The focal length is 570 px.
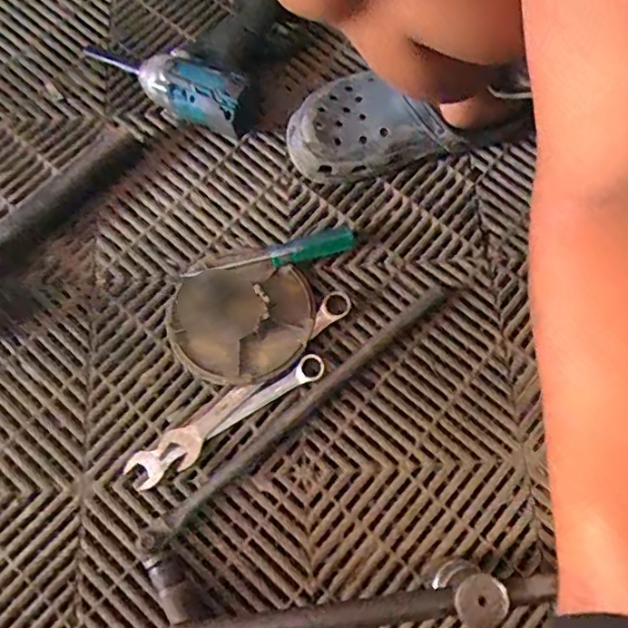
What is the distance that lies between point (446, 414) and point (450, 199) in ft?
0.752

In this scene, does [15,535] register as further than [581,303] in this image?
Yes

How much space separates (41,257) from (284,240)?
245mm

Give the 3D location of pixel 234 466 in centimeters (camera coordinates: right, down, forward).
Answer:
(-7.1, 13.5, 50.9)

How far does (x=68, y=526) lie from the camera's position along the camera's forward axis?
50.6 cm

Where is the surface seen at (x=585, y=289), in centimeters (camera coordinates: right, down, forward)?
(13.9, -1.3, 29.2)

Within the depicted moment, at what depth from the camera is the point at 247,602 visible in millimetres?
485

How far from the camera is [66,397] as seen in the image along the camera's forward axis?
54.2 cm

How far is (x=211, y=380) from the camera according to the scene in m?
0.540

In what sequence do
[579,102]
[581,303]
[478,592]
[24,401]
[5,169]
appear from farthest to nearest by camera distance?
[5,169]
[24,401]
[478,592]
[581,303]
[579,102]

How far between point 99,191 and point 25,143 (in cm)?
10.0

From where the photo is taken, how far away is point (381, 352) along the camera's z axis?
54.6 centimetres

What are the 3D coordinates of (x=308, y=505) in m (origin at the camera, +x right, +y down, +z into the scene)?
(-0.005, 0.172, 0.513)

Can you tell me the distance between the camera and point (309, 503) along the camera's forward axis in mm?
514

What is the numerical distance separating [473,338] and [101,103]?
19.10 inches

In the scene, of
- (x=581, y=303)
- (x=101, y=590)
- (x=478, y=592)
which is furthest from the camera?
(x=101, y=590)

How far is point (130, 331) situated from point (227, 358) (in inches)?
4.09

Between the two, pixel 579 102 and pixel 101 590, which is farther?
pixel 101 590

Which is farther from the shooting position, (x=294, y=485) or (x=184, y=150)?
(x=184, y=150)

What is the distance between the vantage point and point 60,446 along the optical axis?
0.527 m

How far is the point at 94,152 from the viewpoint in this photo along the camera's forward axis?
0.616 m

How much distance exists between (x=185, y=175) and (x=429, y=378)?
1.099ft

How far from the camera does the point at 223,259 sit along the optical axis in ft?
1.898
